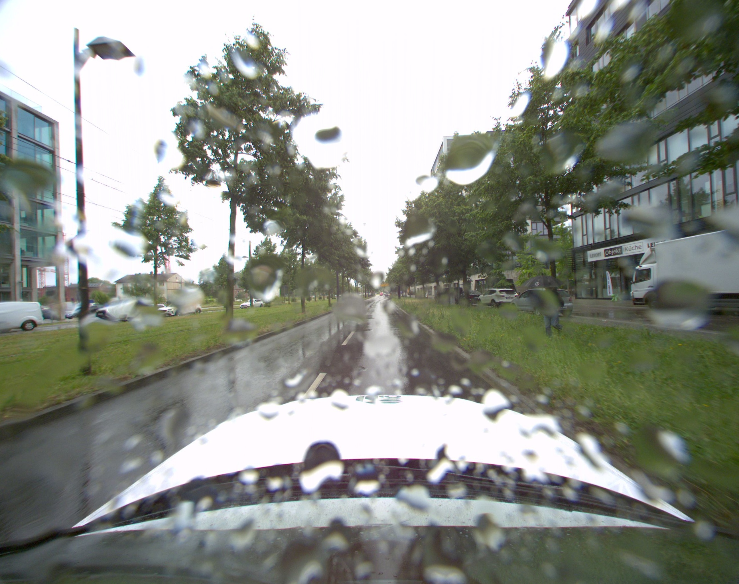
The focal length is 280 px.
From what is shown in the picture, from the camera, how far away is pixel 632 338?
633cm

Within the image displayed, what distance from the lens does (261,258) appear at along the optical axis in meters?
37.6

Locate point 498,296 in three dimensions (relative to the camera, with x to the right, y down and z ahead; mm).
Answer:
(8923, 407, 19955)

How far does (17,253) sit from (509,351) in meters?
49.3

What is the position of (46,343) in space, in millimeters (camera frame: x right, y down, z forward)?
(-11952, 1919, 10069)

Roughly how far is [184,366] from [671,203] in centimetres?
3096

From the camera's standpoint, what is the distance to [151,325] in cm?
1627

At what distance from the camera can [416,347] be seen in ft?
24.7

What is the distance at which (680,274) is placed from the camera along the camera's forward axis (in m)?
12.8

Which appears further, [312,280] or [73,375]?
[312,280]

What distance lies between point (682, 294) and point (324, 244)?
2038 centimetres

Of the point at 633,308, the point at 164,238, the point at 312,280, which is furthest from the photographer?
the point at 312,280

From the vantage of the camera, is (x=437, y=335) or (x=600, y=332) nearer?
(x=600, y=332)

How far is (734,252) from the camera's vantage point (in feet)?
35.8

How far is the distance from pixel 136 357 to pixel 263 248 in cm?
3682

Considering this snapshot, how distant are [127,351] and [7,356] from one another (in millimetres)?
3439

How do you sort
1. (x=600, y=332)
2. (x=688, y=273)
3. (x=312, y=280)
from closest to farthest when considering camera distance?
(x=600, y=332), (x=688, y=273), (x=312, y=280)

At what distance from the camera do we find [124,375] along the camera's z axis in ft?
16.2

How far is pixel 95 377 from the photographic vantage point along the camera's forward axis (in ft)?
15.7

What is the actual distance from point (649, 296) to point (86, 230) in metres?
22.1

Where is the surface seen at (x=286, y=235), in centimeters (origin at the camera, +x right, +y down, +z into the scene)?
(-622, -378, 1947)

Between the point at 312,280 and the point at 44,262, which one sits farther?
the point at 312,280

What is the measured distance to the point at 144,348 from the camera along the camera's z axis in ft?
25.8
